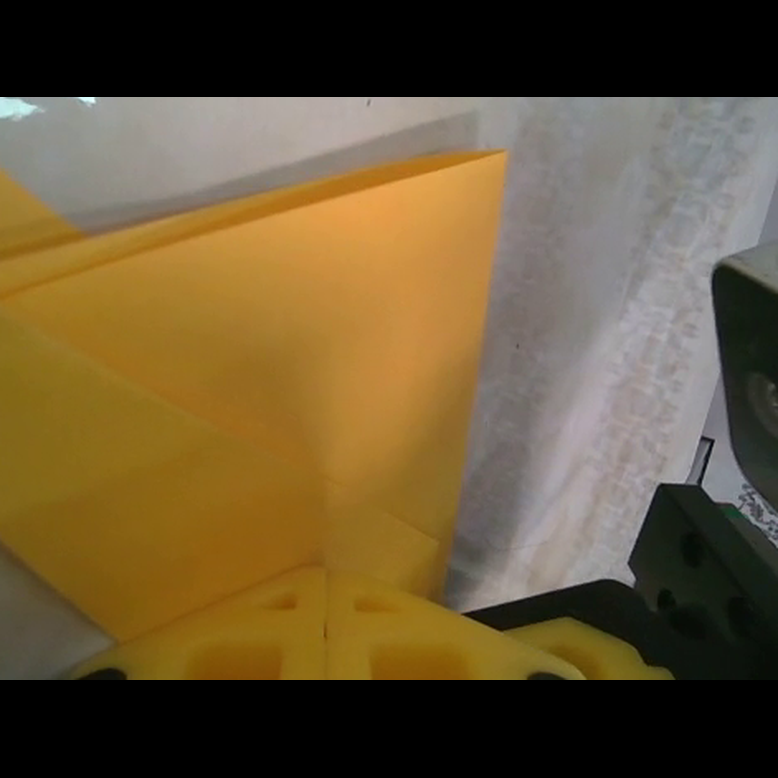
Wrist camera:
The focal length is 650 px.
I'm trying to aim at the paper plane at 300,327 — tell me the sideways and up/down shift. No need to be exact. left by 0 centimetres, up by 4 centimetres
